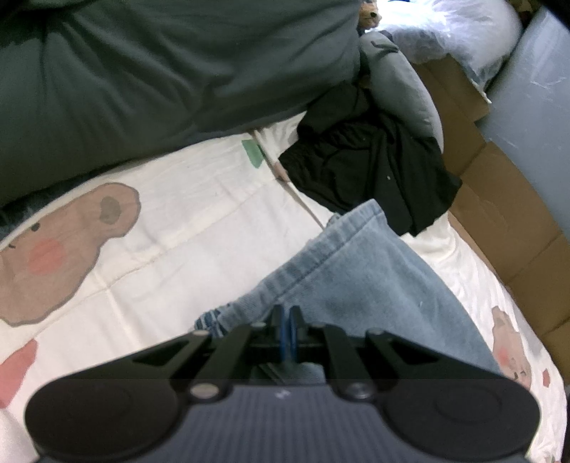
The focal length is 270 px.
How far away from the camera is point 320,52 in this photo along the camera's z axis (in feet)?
0.908

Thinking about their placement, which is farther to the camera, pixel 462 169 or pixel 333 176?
pixel 462 169

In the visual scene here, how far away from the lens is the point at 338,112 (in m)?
0.323

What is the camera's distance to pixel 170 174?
25.0 cm

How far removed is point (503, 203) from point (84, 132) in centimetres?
67.4

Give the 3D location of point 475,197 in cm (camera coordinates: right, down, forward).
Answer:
(40.5, -10.5, 43.6)

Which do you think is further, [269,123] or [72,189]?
[269,123]

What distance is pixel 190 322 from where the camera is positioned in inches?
6.86

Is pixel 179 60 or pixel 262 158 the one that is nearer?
pixel 179 60

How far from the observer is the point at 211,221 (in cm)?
23.4

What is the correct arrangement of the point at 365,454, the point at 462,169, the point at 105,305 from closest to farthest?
the point at 365,454 < the point at 105,305 < the point at 462,169

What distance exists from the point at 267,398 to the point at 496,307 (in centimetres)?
50.9

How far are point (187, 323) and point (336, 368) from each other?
137 millimetres

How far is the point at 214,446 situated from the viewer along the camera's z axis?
37 millimetres

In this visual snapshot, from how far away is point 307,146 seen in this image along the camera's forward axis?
0.325 m

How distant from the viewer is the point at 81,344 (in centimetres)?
13.0

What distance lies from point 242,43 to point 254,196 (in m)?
0.178

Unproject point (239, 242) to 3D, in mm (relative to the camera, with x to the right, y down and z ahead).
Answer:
(-40, -4, 232)

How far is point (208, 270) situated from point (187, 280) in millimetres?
19

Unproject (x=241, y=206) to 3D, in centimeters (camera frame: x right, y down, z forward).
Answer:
(-4.2, -4.0, 25.7)

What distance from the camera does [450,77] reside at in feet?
1.338

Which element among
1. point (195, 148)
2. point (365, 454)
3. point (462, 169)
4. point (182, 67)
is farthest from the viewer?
point (462, 169)

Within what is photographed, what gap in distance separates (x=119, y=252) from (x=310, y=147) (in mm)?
259
